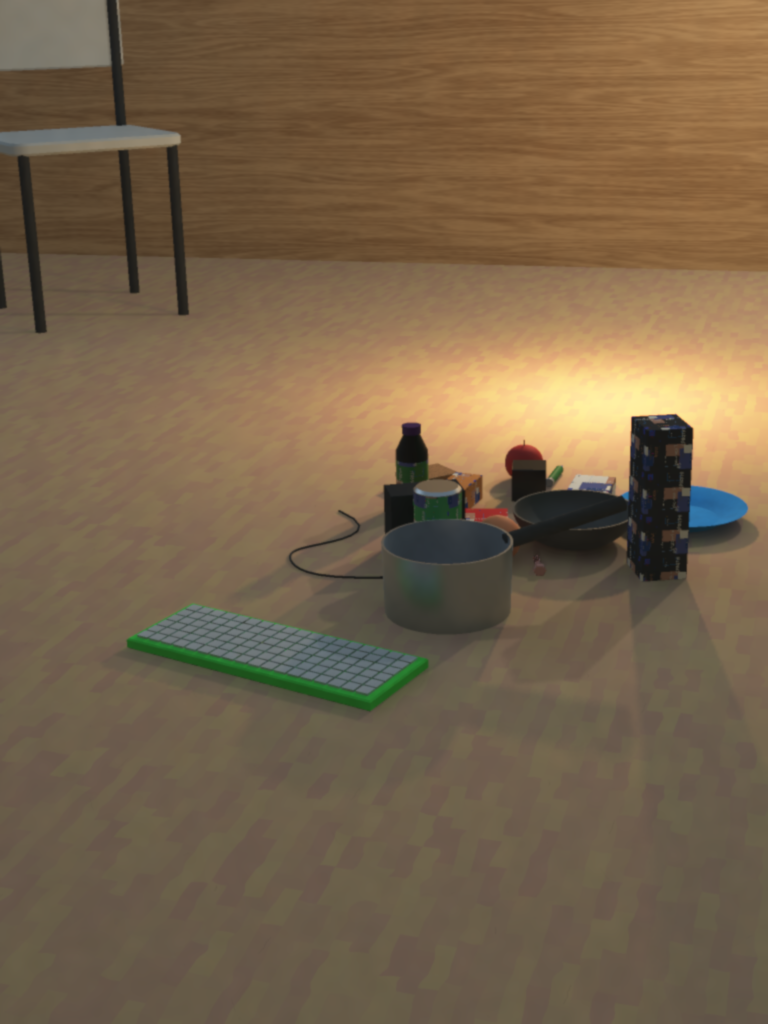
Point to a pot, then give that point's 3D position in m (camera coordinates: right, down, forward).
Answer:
(462, 585), at (0.097, 0.091, 1.800)

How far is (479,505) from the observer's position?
7.515ft

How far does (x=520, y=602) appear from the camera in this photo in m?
1.92

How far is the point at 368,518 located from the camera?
2.25 meters

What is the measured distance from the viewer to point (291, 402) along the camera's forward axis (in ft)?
9.58

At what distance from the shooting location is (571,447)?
8.458 ft

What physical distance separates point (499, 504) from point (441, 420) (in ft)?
1.66

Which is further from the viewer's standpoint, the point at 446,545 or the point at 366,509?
the point at 366,509

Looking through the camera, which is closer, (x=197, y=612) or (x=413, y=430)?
(x=197, y=612)

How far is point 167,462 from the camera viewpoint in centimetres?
255.0

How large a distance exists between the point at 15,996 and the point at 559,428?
5.698 feet

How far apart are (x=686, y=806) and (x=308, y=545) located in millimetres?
851

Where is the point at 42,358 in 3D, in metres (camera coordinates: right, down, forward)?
(-0.789, -0.355, 3.350)

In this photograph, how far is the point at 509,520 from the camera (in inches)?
80.12

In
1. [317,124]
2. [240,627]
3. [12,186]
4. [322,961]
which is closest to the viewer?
[322,961]

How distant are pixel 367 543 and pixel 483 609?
35.8 centimetres

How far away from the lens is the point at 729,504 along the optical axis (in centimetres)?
222.1

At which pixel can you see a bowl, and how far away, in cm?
(566, 503), 219.5 cm

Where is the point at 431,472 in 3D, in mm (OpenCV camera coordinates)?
(78, -65, 2370)
